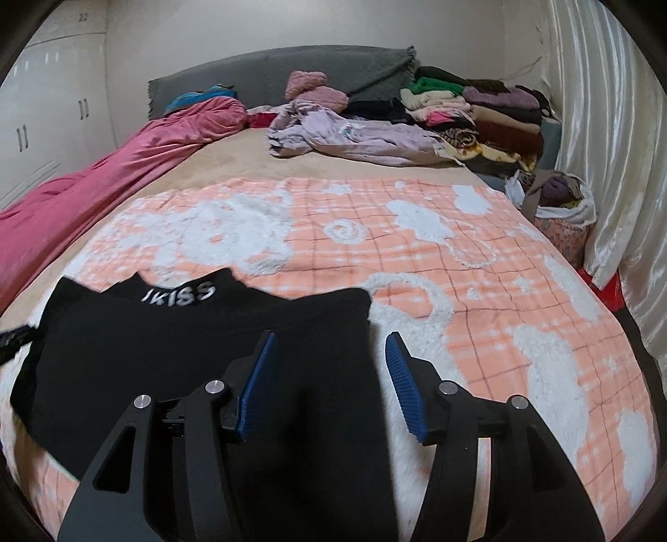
> how far away is the crumpled lilac garment at <354, 136> from the camera in this shot
Reply in plain English.
Somewhere near 764 mm.
> the depth at the point at <199, 303>? Reply in plain English.
Close to 235 mm.
> Which is farther away in this picture, the point at <349, 391> or the point at <293, 240>? Reply in plain English.
My answer is the point at <293, 240>.
> which one closer to camera, the point at <203, 136> or the point at <398, 139>? Reply in plain English.
The closer one is the point at <398, 139>.
